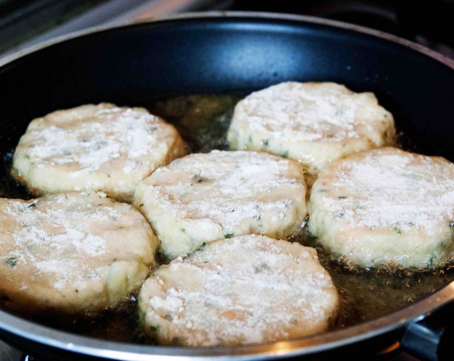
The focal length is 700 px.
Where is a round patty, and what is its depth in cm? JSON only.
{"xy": [240, 295], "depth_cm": 28.3}
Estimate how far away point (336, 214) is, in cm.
32.2
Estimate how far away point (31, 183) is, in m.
0.36
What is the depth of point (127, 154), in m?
0.36
